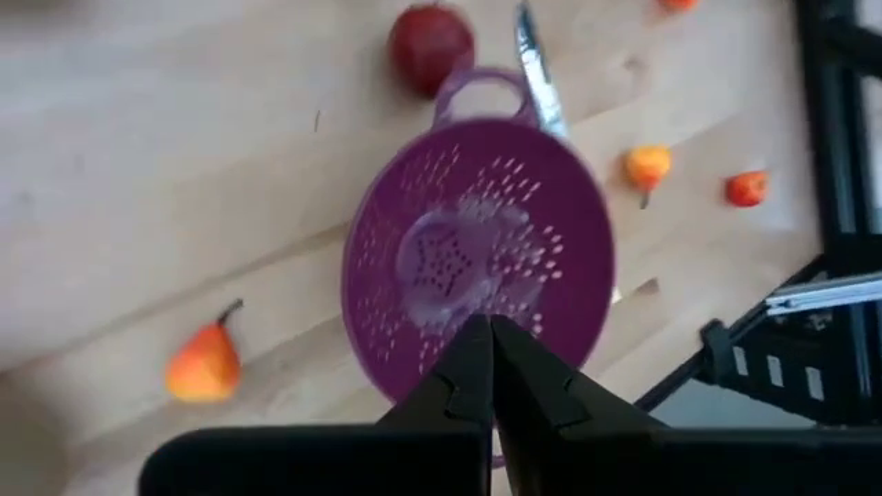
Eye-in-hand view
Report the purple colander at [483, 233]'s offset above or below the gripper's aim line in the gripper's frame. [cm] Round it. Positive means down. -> +2
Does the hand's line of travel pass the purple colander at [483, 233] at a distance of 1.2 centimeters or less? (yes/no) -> No.
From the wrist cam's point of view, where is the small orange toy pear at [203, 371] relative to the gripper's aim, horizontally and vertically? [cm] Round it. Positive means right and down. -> [-12, +6]
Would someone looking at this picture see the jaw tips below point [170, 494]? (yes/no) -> No.
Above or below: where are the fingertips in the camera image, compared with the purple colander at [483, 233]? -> Below.
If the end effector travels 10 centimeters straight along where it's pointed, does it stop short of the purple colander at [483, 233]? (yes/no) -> Yes.
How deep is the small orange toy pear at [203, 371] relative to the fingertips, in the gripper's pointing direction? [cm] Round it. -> 7
